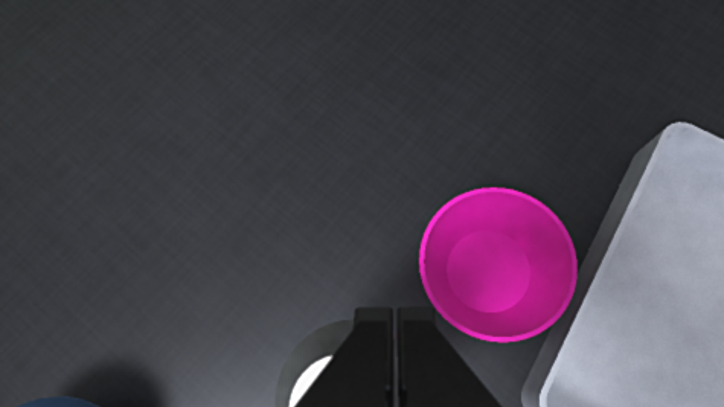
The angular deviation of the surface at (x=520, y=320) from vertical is 32 degrees.
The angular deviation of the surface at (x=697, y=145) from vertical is 0 degrees.
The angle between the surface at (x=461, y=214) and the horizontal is 60 degrees.
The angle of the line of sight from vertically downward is 19 degrees.
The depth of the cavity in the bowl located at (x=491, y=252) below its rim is 0.026m.
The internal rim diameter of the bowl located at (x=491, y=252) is 0.080m.
